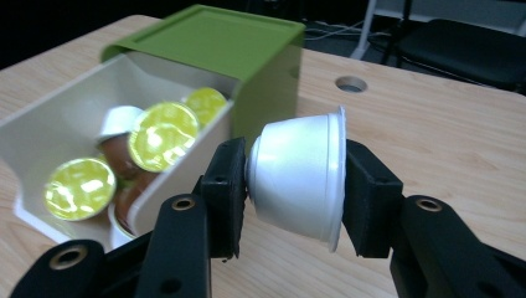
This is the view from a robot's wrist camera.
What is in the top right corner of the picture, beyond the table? a black chair
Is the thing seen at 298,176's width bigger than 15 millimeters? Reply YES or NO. YES
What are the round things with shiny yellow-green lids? coffee capsules
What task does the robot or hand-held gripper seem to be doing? It seems to be moving a coffee capsule into or out of an open drawer.
